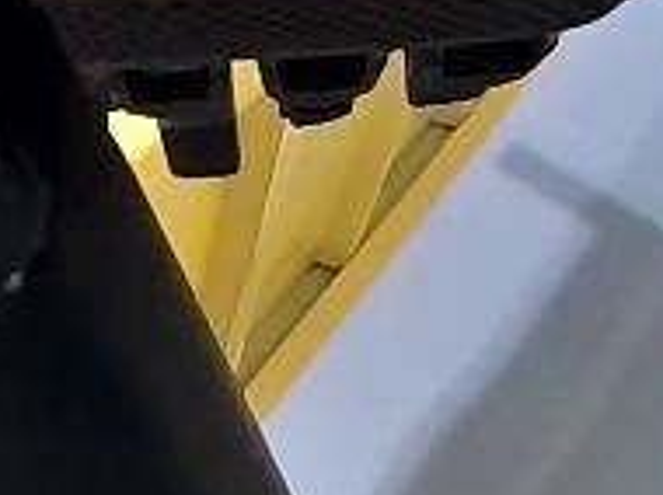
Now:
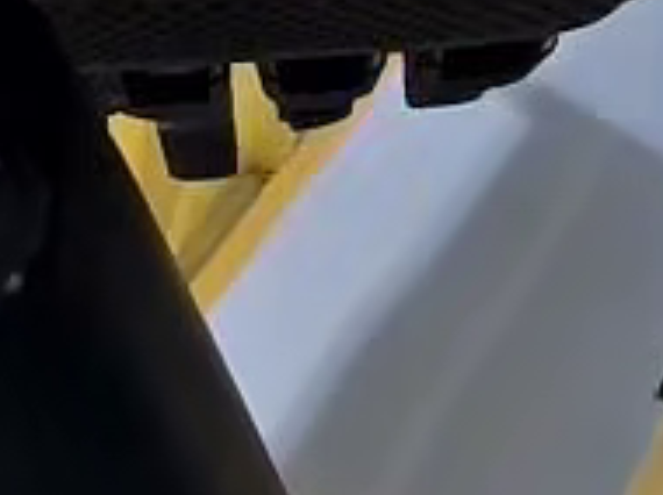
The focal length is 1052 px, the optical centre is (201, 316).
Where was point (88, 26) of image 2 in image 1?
on the gripper
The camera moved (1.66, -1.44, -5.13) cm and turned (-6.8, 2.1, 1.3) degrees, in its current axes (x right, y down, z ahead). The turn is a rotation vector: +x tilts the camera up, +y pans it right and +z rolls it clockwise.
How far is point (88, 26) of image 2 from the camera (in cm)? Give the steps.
In image 1: it moves with the camera, so can't triangulate
Estimated depth ≈ 6.9 cm
